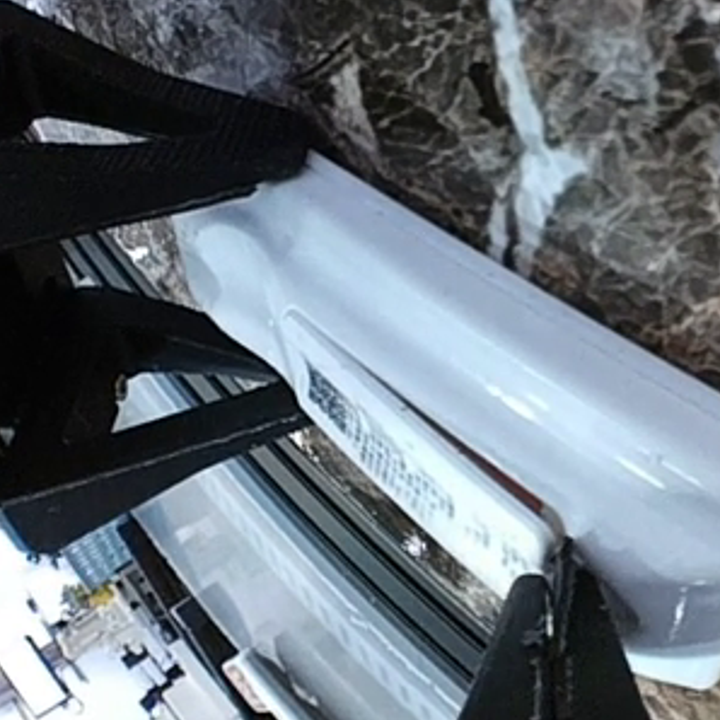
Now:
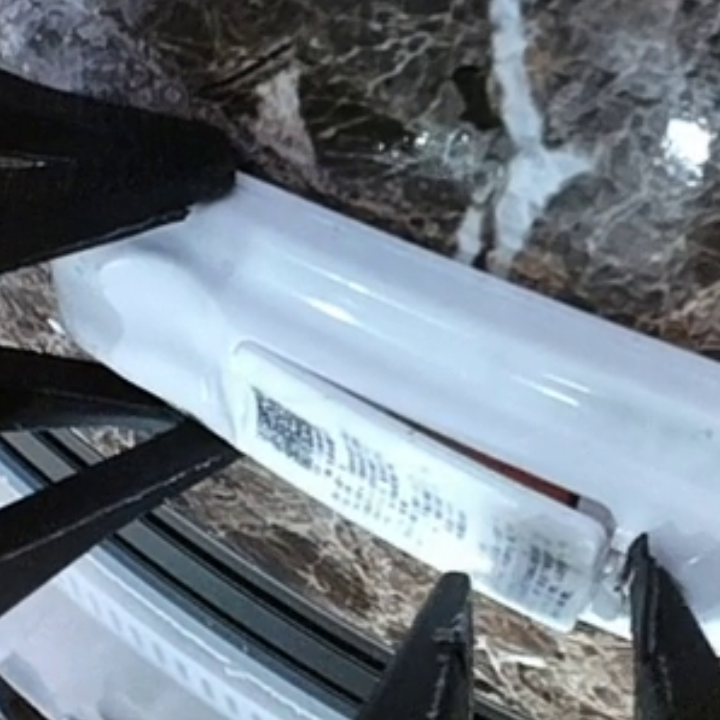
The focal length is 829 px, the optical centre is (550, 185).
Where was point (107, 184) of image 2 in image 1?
[180, 163]
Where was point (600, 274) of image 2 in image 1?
[605, 278]
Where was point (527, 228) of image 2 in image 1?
[542, 226]
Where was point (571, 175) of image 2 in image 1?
[571, 175]
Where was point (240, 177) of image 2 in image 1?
[315, 159]
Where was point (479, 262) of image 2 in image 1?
[507, 256]
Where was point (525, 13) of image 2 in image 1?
[517, 11]
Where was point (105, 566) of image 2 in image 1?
[259, 504]
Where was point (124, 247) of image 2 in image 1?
[209, 216]
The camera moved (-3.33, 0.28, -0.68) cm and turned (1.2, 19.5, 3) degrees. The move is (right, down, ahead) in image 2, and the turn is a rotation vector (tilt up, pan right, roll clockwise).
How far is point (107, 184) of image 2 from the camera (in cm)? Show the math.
In image 1: (180, 163)
Lens distortion: too large to triangulate
Estimated depth ≈ 9.8 cm
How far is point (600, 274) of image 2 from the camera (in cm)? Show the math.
In image 1: (605, 278)
Lens distortion: small
Corrected for the turn = (605, 278) rotated by (-1.2, -19.5, -3) degrees = (322, 304)
Parallax in x = 322 - 600 = -278 px
Pixels from centre = 322 - 550 = -228 px
Depth = (focal length · move right - pixels from centre · move ahead) / parallax = (829 · (-3.33) - (-228) · (-0.68)) / (-278) = (-2760.57 - 155.04) / (-278) = -2915.61 / (-278) = 10.5 cm
